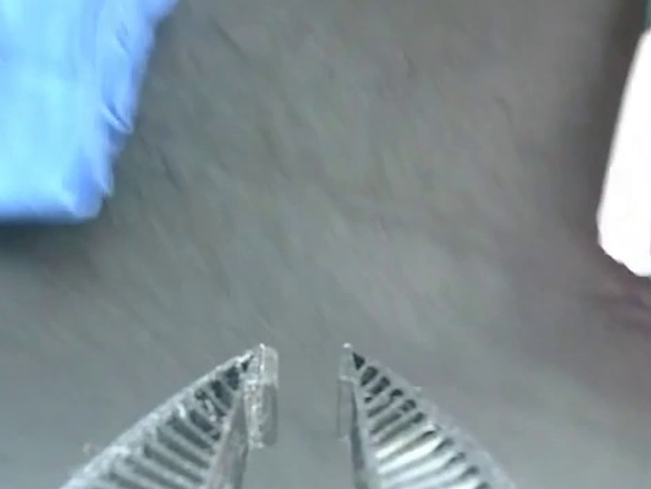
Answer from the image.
How far away from the viewer does point 265,4 sit in inches? Digits only.
=> 9.5
Depth estimate for point 520,22, please. Use inches. Digits only.
=> 9.8
What's the distance from my viewpoint to point 341,343 in inches? Digits only.
=> 8.7
Estimate the real-world distance between point 341,343 and point 199,411. Use inches. Digits only.
=> 4.8
